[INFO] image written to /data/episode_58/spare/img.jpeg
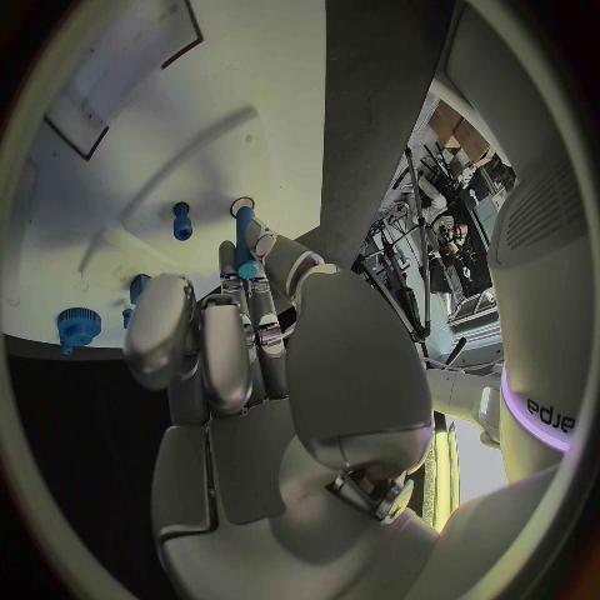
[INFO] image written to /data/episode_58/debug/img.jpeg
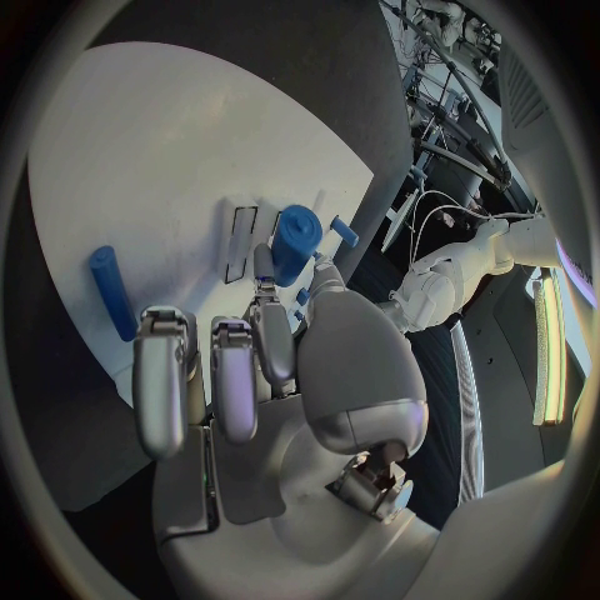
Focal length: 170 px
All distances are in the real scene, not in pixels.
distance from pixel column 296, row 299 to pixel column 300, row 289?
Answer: approx. 2.0 cm
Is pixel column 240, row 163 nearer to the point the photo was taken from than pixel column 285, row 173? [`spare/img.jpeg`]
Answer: yes
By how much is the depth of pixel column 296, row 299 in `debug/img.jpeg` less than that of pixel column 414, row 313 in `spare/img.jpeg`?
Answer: 24.7 cm
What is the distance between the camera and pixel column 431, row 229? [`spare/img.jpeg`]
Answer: approx. 175.3 cm
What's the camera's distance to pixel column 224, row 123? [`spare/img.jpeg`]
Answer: approx. 7.5 cm
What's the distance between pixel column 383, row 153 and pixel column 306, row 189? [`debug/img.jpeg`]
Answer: approx. 21.9 cm
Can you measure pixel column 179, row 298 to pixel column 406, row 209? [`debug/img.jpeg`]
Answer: approx. 162.9 cm
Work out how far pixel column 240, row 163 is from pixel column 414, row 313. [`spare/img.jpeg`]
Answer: approx. 68.6 cm
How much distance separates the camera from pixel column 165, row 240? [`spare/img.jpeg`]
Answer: approx. 11.5 cm
